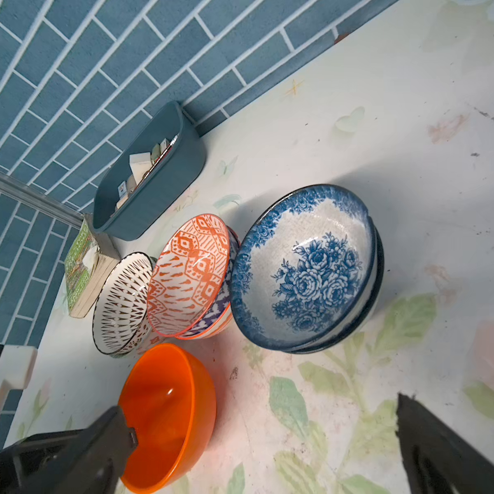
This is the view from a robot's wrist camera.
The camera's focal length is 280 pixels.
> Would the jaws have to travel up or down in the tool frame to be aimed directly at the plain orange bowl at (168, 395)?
down
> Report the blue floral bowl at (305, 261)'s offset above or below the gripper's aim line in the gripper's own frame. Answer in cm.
2.8 centimeters down
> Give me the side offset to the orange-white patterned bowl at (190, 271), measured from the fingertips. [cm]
7.9 centimeters to the left
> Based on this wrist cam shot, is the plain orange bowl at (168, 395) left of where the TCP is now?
yes
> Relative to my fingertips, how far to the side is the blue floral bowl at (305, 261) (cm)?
4.3 centimeters to the right
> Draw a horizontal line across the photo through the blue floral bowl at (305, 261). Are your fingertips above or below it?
below
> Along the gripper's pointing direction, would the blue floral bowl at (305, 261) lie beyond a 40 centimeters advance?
no
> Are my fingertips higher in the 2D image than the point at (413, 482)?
yes
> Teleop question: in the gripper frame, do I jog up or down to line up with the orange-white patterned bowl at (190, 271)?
down
